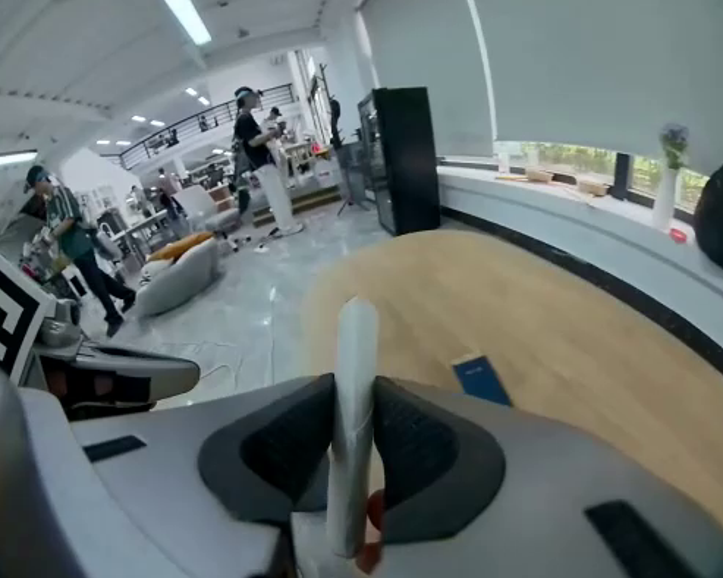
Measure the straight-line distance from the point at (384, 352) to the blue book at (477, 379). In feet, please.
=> 0.4 feet.
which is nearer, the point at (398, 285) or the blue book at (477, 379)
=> The blue book at (477, 379).
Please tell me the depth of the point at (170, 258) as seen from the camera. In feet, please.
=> 4.5 feet.
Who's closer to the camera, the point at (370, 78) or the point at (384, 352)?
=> The point at (384, 352).
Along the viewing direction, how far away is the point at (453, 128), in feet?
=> 4.9 feet.
